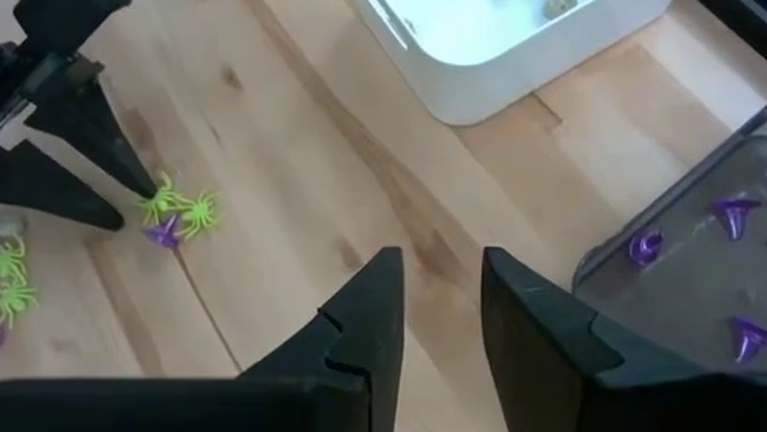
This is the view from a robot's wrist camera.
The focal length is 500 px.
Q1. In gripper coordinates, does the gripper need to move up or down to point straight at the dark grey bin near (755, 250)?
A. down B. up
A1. A

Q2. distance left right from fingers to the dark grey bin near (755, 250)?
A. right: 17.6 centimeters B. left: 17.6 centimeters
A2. A

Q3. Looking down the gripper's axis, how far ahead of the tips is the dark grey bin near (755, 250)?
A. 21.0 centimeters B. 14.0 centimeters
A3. B

